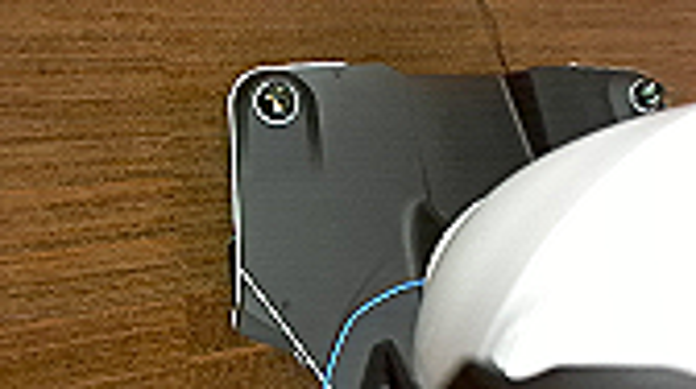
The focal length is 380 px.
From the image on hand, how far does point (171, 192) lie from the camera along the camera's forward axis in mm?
668

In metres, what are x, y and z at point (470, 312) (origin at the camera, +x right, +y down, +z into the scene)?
(0.045, 0.044, 0.140)

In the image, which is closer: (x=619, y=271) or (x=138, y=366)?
(x=619, y=271)

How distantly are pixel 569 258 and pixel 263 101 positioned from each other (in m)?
0.382

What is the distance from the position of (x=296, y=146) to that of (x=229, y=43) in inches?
15.98

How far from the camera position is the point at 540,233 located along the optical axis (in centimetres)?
12.8

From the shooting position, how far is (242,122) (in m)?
0.433

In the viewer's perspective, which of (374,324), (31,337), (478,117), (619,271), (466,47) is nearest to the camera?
(619,271)

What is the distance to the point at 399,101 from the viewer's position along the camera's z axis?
0.492 metres

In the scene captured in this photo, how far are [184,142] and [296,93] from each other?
0.333 meters

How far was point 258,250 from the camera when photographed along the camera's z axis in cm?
39.9

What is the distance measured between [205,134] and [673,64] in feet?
3.728

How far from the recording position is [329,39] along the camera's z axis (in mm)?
771

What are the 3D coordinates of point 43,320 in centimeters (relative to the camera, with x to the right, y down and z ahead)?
(-49.2, 20.4, 60.7)

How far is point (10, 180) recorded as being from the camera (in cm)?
62.2

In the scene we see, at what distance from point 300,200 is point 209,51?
454mm

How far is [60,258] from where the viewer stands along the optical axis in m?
0.622

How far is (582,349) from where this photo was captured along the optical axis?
107mm

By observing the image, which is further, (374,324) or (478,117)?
(478,117)

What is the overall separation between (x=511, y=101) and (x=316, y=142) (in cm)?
31.9

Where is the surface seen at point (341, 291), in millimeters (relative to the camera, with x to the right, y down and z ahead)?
(-6, 104, 400)

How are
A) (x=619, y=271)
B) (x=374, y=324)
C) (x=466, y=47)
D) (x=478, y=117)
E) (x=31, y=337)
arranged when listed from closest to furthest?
(x=619, y=271), (x=374, y=324), (x=478, y=117), (x=31, y=337), (x=466, y=47)
